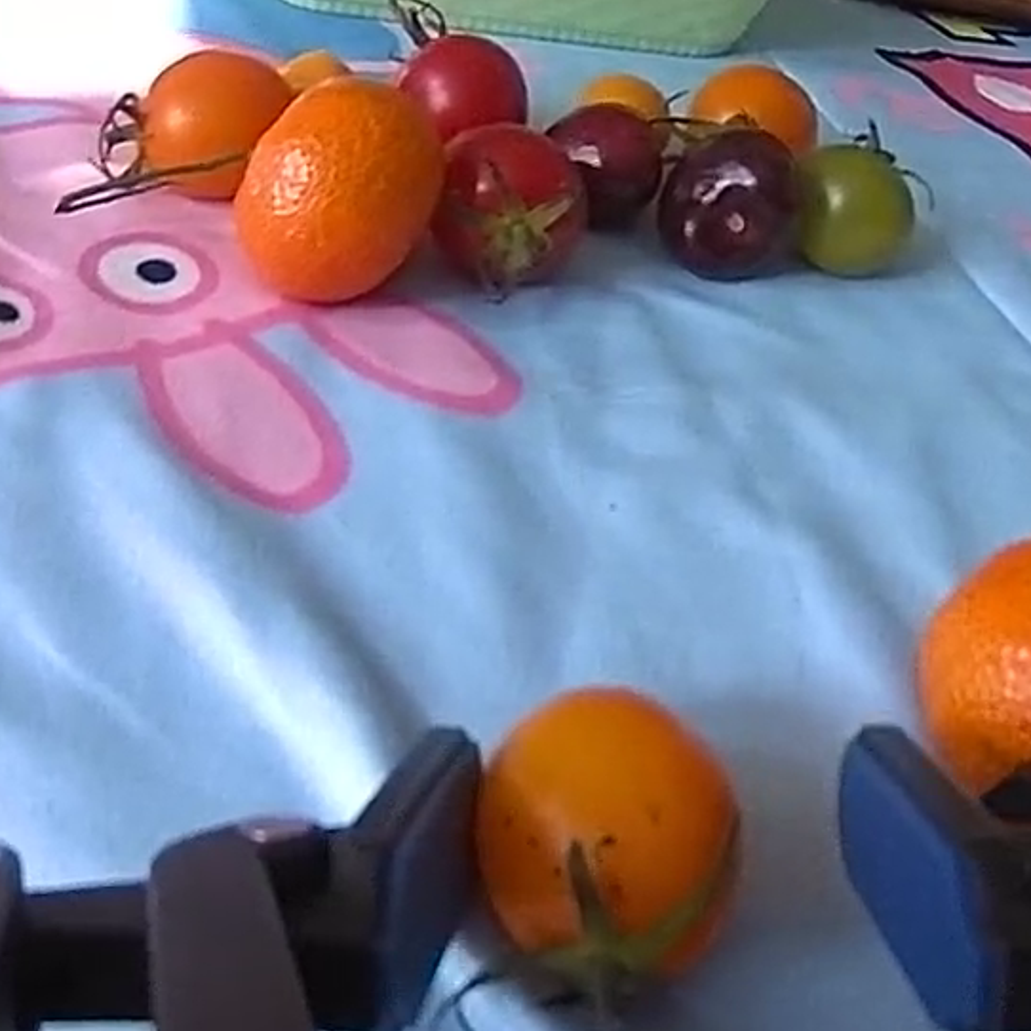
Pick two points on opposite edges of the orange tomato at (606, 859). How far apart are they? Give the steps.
Physical span ~ 3.3 cm
Edge pixels: (606, 689), (606, 997)
Span in the image = 997 - 689 = 308 px
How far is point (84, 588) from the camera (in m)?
0.176
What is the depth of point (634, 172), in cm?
27.9
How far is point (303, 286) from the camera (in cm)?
23.2
